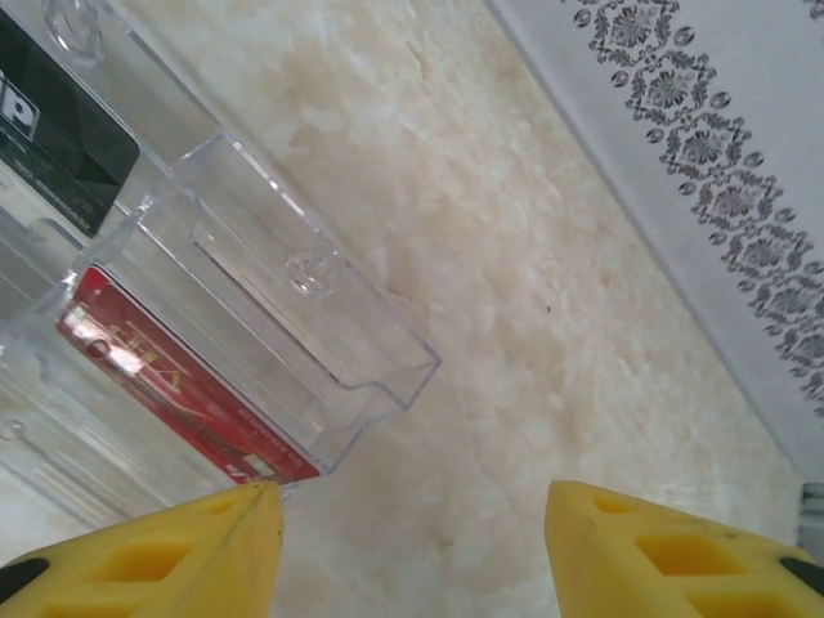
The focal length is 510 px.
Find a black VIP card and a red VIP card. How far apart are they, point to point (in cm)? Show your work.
Black VIP card: pixel (65, 144), depth ≈ 13.8 cm
Red VIP card: pixel (104, 322), depth ≈ 15.0 cm
Gap in the image plane ≈ 4.9 cm
Depth gap = 15.0 − 13.8 = 1.2 cm
Distance = √(gap in the image plane² + depth gap²) = √(4.9² + 1.2²) = 5.0 cm
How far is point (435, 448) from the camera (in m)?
0.283
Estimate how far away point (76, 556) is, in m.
0.066
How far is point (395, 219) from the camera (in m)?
0.305
